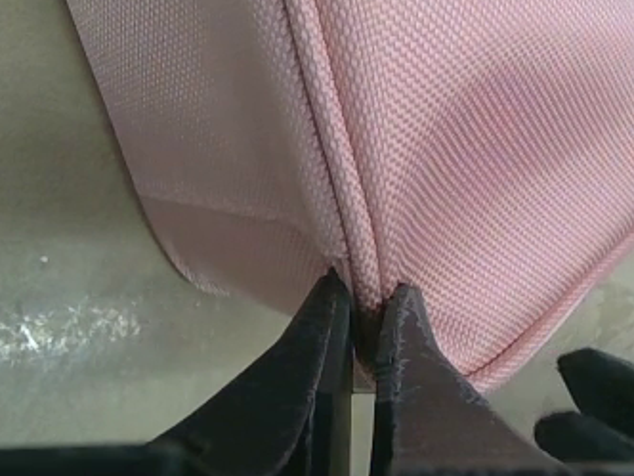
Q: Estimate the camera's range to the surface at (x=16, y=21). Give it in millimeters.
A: 176 mm.
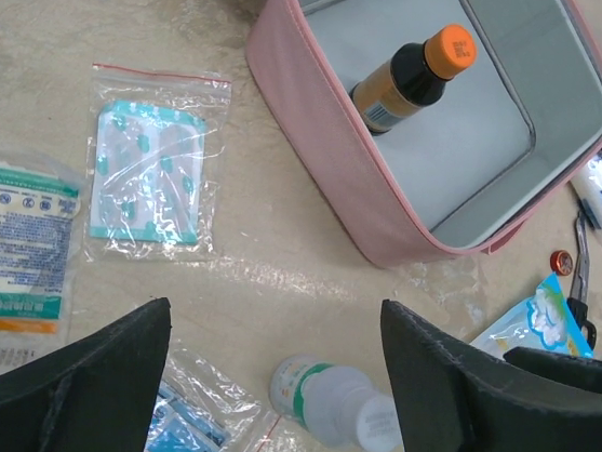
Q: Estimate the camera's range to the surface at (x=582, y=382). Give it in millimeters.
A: 186 mm.
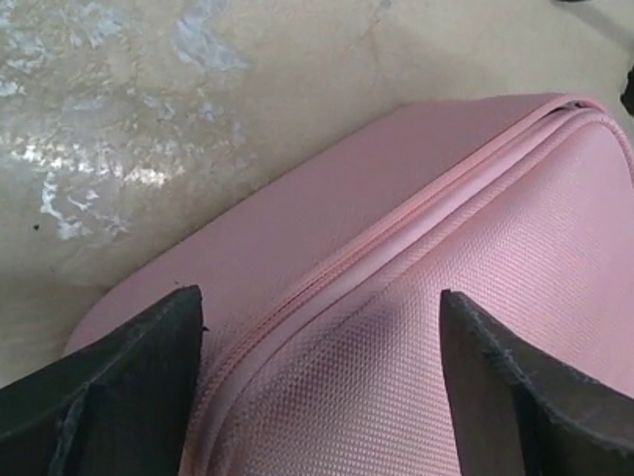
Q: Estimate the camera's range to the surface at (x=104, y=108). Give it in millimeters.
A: 204 mm.
